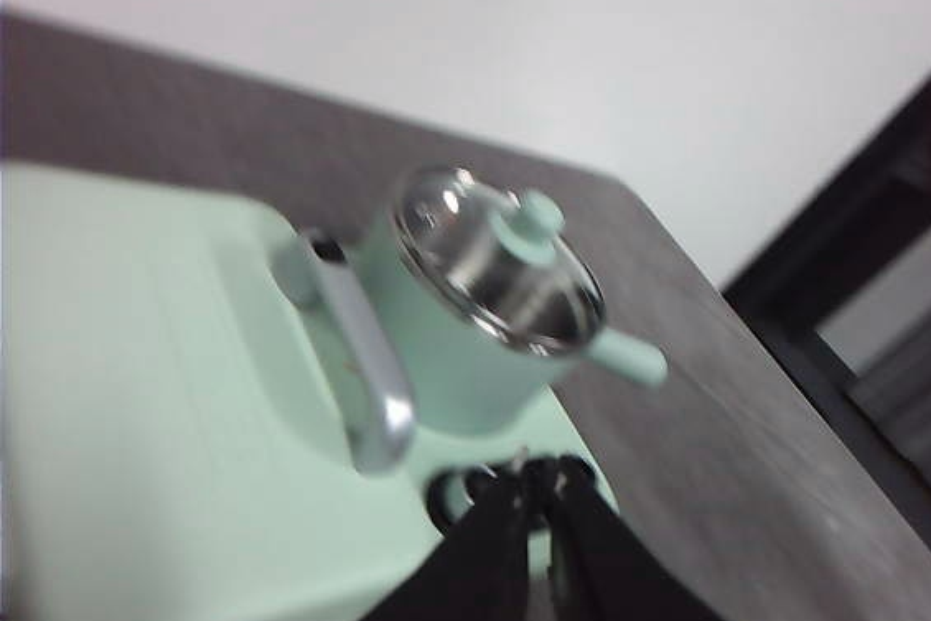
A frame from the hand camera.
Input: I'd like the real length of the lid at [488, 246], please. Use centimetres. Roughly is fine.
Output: It comes to about 15 centimeters.
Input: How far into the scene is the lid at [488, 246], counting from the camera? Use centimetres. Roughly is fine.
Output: 45 centimeters.
